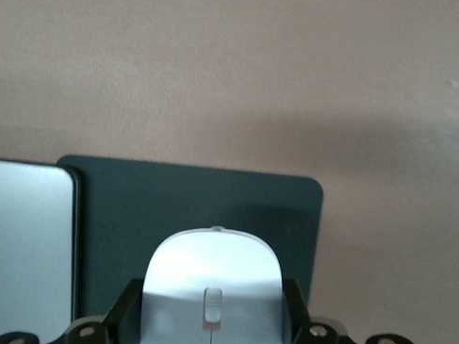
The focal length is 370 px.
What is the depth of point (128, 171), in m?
0.22
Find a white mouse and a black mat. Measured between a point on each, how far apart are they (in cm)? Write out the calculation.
White mouse: pixel (212, 319), depth: about 14.0 cm
Black mat: pixel (196, 210), depth: about 22.0 cm
Difference across the image: about 3.7 cm
Depth difference = 22.0 - 14.0 = 8.0 cm
Total distance = sqrt(difference across the image^2 + depth difference^2) = sqrt(3.7^2 + 8.0^2) = 8.8 cm
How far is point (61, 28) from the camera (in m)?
0.21
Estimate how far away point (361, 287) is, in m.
0.22
